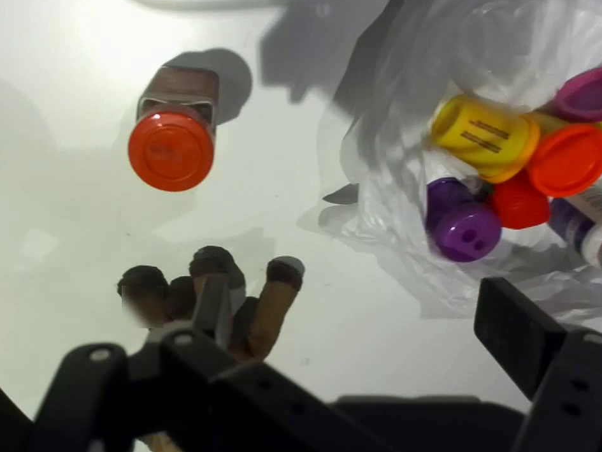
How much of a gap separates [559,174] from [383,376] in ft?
0.885

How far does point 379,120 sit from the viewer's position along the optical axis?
29.3 centimetres

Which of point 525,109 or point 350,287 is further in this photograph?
point 350,287

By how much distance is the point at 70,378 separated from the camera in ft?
0.314

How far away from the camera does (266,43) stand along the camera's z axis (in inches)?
12.34

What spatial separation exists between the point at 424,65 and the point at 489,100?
0.092m

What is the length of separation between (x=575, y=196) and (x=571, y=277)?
64 millimetres

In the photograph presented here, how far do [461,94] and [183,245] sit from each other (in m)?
0.243

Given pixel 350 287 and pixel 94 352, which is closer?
pixel 94 352

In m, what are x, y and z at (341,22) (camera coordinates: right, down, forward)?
(0.026, -0.135, 0.314)

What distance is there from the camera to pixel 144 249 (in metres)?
0.384

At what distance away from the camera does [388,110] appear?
11.47 inches

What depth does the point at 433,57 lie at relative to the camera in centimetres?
27.8

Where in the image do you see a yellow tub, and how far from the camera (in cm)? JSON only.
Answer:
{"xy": [483, 138], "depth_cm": 32.4}

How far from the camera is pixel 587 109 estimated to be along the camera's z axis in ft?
1.088

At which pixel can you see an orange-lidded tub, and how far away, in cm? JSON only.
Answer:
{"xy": [570, 159], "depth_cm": 32.9}

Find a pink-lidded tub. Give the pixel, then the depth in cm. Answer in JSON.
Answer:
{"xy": [601, 95], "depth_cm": 33.3}

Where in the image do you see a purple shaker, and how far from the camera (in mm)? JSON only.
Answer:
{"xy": [461, 219], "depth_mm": 339}

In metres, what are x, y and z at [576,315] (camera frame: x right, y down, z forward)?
(0.201, 0.066, 0.358)

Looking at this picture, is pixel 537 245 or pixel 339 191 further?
pixel 537 245

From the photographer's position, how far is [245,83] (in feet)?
1.066
